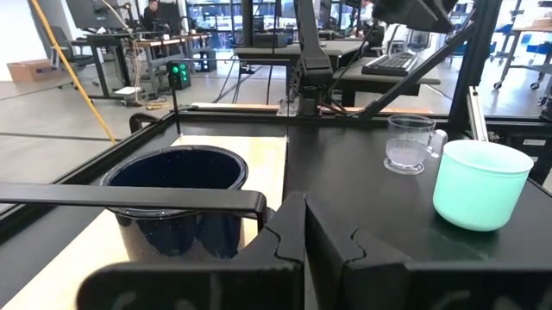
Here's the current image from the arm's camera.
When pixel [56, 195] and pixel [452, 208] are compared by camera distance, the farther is pixel [452, 208].
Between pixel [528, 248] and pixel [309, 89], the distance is 51 cm.
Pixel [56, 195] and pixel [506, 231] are 45 cm apart.
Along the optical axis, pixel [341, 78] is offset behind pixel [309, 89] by 32 cm.
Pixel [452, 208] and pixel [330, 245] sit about 34 cm from each other.
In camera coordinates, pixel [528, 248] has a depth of 32 cm.
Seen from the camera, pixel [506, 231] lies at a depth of 35 cm.
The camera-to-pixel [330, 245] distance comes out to 7 cm.
